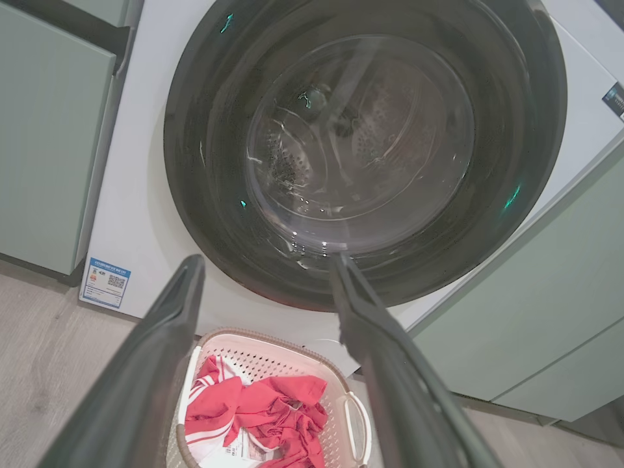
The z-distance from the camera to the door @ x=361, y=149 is 18.5 in.
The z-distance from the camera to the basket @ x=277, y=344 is 23.5 in.
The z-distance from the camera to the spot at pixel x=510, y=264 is 23.6 in.
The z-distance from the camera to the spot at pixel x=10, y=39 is 12.1 in.
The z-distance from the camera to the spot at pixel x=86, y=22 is 12.3 in.
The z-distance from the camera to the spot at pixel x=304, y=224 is 21.1 in.
